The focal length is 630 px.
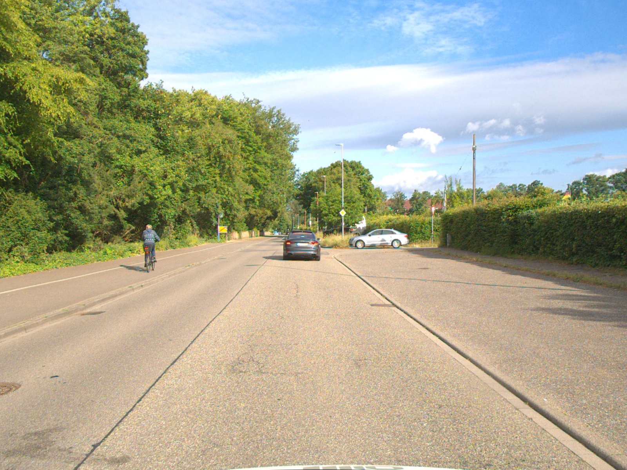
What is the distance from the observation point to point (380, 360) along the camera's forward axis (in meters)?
7.84

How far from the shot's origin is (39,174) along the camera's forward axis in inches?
1025

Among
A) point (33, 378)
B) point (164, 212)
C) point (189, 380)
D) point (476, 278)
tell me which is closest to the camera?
point (189, 380)

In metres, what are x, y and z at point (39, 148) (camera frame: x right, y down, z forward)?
(-10.04, -3.03, 23.25)

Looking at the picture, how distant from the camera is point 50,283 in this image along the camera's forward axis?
18932 mm

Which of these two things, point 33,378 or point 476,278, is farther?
point 476,278

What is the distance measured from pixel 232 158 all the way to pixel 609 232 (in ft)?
184

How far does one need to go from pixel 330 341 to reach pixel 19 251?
54.1 ft

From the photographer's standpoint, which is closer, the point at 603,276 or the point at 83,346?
the point at 83,346

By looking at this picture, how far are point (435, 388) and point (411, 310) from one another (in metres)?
6.81

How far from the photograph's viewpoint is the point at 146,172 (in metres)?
35.7

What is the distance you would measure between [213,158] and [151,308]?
58879mm

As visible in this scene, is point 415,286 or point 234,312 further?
point 415,286

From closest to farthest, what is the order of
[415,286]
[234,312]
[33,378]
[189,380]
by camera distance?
[189,380] → [33,378] → [234,312] → [415,286]

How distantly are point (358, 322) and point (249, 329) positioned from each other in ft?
6.59

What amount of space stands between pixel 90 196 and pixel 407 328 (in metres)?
22.6

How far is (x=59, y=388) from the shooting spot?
6.56m

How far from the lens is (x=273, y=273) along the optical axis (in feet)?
75.1

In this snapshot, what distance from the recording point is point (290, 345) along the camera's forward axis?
28.5 ft

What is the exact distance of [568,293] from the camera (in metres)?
14.4

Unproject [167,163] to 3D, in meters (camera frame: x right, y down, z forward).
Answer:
(-9.23, -4.34, 40.14)

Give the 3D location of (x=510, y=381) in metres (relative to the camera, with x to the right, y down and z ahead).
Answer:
(2.08, 1.47, 6.66)

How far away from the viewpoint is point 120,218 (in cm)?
3390
